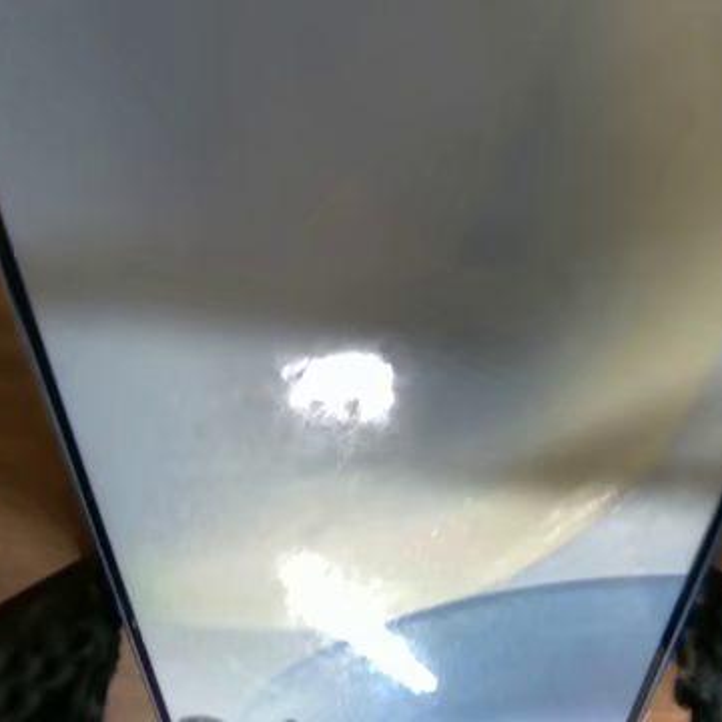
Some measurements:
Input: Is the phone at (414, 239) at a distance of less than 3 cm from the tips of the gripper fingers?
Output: No
